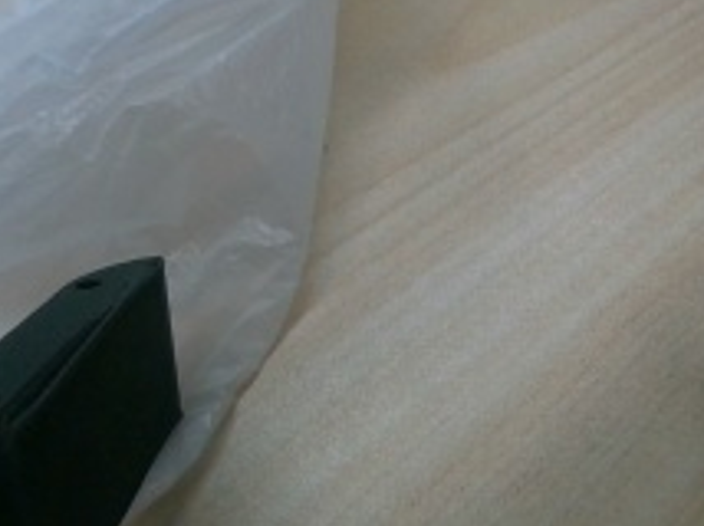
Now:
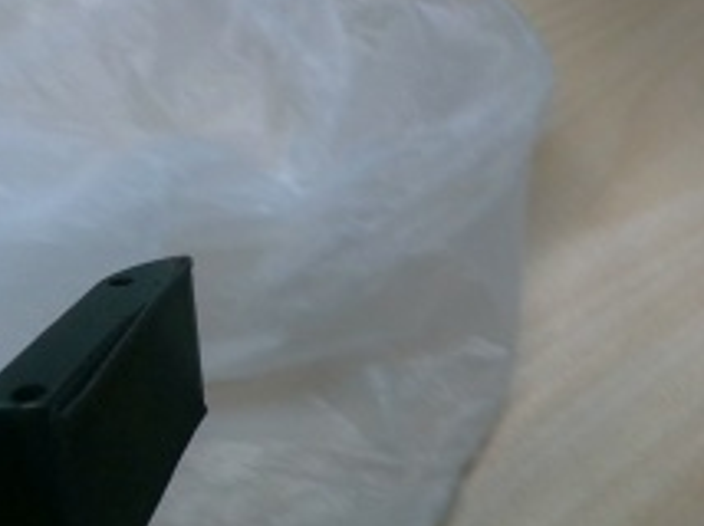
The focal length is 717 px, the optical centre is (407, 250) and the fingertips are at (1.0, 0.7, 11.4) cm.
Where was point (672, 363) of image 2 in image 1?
[535, 229]
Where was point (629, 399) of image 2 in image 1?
[478, 277]
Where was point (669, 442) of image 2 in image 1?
[527, 329]
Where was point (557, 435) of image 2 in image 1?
[382, 329]
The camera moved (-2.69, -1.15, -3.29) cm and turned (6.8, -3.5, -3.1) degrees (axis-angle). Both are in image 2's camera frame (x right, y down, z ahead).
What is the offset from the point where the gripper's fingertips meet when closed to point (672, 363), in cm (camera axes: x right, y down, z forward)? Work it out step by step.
In image 1: (535, 229)
Lens distortion: small
Without the rotation = (535, 229) rotated by (-6.8, 3.5, 3.1) degrees = (580, 323)
Parallax in x = 580 - 672 = -92 px
Pixels from centre = 580 - 407 = 173 px
Depth = (focal length * move right - pixels from centre * move ahead) / parallax = (717 * (-2.69) - 173 * (-3.29)) / (-92) = (-1928.73 - (-569.17)) / (-92) = -1359.56 / (-92) = 14.8 cm
Right of the camera = (x - centre x) * depth / focal length = (672 - 407) * 14.8 / 717 = 5.5 cm
Down from the camera = (y - centre y) * depth / focal length = (363 - 250) * 14.8 / 717 = 2.3 cm
From the fingertips = (right, down, depth) - fingertips = (5.5, 2.3, 14.8) - (1.0, 0.7, 11.4) = (4.5, 1.6, 3.4) cm
Between the fingers? no
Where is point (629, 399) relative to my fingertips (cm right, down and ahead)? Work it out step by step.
In image 1: (478, 277)
Lens distortion: small
Without the rotation = (478, 277) rotated by (-6.8, 3.5, 3.1) degrees = (520, 369)
Parallax in x = 520 - 629 = -109 px
Pixels from centre = 520 - 407 = 113 px
Depth = (focal length * move right - pixels from centre * move ahead) / parallax = (717 * (-2.69) - 113 * (-3.29)) / (-109) = (-1928.73 - (-371.77)) / (-109) = -1556.96 / (-109) = 14.3 cm
Right of the camera = (x - centre x) * depth / focal length = (629 - 407) * 14.3 / 717 = 4.4 cm
Down from the camera = (y - centre y) * depth / focal length = (399 - 250) * 14.3 / 717 = 3.0 cm
From the fingertips = (right, down, depth) - fingertips = (4.4, 3.0, 14.3) - (1.0, 0.7, 11.4) = (3.4, 2.3, 2.9) cm
Between the fingers? no
